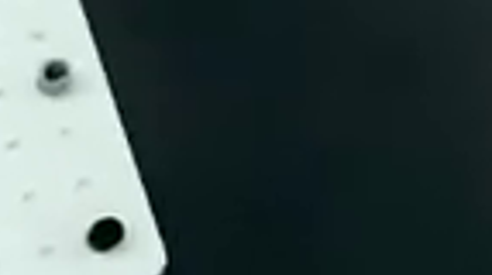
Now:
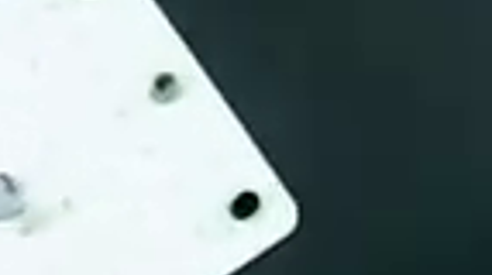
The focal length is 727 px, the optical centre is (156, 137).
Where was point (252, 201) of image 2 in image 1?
[116, 232]
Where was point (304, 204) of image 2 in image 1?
[175, 253]
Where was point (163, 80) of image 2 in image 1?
[55, 70]
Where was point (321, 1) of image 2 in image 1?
[261, 42]
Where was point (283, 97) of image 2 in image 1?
[187, 131]
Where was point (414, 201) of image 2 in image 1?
out of view
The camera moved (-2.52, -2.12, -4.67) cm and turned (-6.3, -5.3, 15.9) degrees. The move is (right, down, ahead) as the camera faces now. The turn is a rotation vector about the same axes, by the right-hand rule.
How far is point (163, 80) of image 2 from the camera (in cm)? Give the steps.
Match in image 1: (55, 70)
Lens distortion: small
Without the rotation = (55, 70) rotated by (6.3, 5.3, -15.9) degrees = (96, 12)
Parallax in y = 12 - 80 = -68 px
Pixels from centre = 12 - 137 = -125 px
Depth = (focal length * move down - pixels from centre * move ahead) / parallax = (727 * (-2.12) - (-125) * (-4.67)) / (-68) = (-1541.24 - 583.75) / (-68) = -2124.99 / (-68) = 31.2 cm
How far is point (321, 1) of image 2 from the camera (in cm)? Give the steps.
Match in image 1: (261, 42)
Lens distortion: too large to triangulate
Depth by eye: about 33.6 cm
